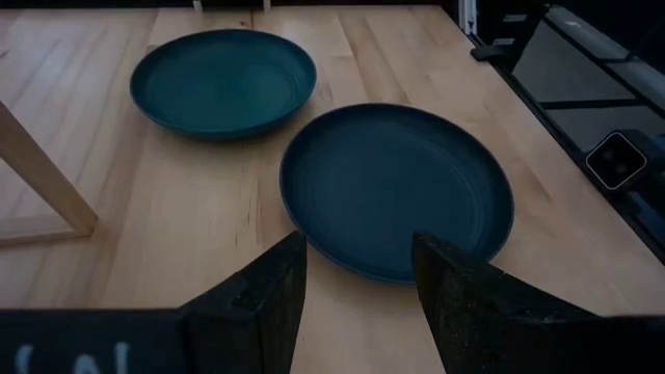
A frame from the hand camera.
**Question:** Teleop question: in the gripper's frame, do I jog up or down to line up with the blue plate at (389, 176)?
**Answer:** down

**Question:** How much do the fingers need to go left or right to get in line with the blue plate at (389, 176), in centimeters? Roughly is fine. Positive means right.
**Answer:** 4

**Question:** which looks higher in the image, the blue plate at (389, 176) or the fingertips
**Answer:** the blue plate at (389, 176)

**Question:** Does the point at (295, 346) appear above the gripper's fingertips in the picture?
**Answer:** no

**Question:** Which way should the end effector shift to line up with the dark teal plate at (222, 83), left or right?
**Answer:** left

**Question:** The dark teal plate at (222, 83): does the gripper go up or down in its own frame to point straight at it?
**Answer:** up

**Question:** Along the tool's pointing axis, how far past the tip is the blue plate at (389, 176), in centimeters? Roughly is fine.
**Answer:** 21

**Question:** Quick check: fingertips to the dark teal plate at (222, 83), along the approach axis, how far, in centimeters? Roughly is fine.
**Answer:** 32

